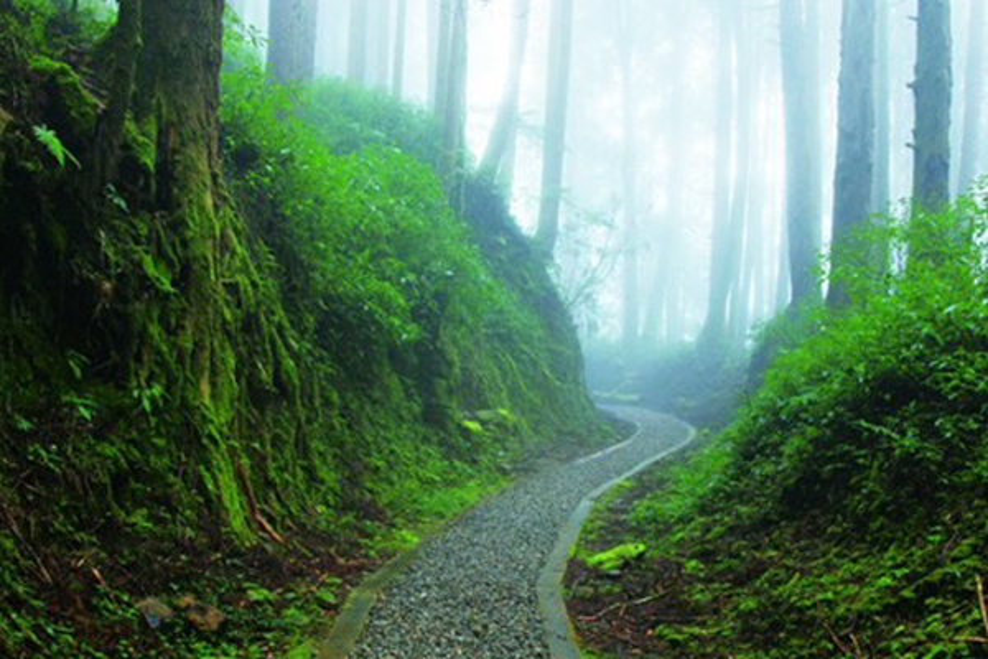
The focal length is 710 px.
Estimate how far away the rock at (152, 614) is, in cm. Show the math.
Opposite edges: (143, 599), (160, 626)
Physical size ≈ 19.2 cm
Size in the image = √((160 − 143)² + (626 − 599)²) = 32 px
Depth = focal length × physical size ÷ size in the image = 710 × 19.2 ÷ 32 = 426.0 cm
